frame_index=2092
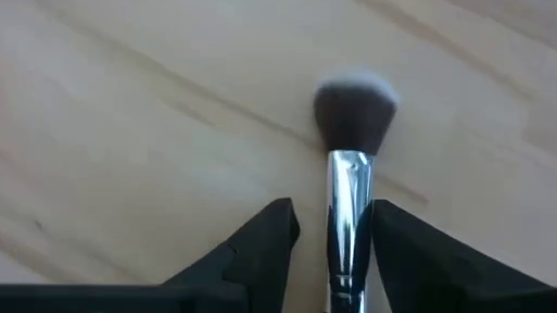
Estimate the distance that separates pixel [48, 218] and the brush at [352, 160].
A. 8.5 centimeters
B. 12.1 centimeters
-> A
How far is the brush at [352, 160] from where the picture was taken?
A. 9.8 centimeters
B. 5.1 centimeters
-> A
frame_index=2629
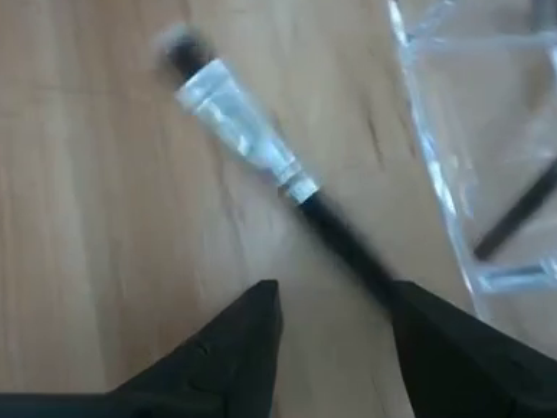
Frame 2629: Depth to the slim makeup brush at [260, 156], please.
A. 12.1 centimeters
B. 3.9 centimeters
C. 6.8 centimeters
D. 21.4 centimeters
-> A
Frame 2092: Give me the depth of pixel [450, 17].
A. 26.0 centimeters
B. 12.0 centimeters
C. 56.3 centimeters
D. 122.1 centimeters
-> B
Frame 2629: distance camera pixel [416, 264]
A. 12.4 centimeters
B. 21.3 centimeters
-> A
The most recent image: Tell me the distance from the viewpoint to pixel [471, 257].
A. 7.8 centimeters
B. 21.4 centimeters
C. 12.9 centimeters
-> C
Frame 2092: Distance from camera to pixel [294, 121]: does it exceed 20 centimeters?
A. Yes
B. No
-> B
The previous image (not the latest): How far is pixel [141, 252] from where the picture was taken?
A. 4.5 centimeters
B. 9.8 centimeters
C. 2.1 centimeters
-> B
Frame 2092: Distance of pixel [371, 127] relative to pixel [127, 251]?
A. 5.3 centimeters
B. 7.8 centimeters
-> B
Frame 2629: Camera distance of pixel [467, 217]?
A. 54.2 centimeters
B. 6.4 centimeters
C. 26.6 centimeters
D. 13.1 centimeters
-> D
